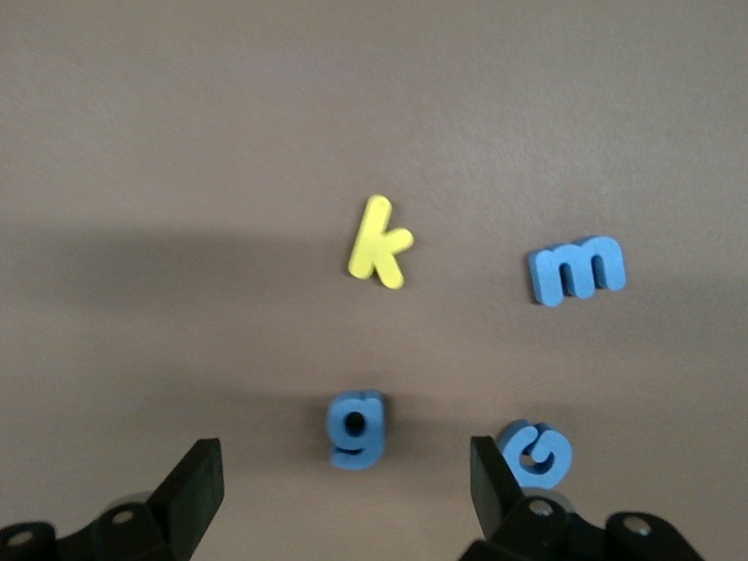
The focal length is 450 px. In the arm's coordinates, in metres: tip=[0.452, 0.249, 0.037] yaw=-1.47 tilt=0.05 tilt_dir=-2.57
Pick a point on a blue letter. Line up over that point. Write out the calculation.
Blue letter: pixel (357, 411)
Spot straight below the gripper: (349, 413)
Error right in the image ≈ 0.003 m
Error up in the image ≈ -0.002 m
Image right, in the arm's axes = (cos(yaw), sin(yaw)) = (cos(-1.47), sin(-1.47)) = (0.101, -0.995)
Image up, in the arm's axes = (-sin(yaw), cos(yaw)) = (0.995, 0.101)
Move = error right × image right + error up × image up = 0.003 × (0.101, -0.995) + (-0.002) × (0.995, 0.101) = (-0.002, -0.003) m
New position = tip + move = (0.452, 0.249) + (-0.002, -0.003) = (0.450, 0.246) m
Length of the move = √((-0.002)² + (-0.003)²) = 0.004 m
Lined up before moving (within 0.02 m)? 0.004 < 0.02, so yes
